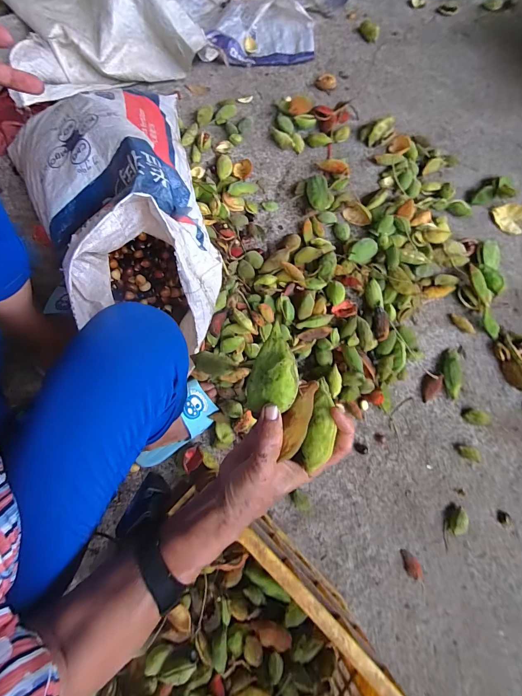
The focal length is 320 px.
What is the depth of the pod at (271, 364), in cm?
31.5
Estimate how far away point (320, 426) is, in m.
0.30
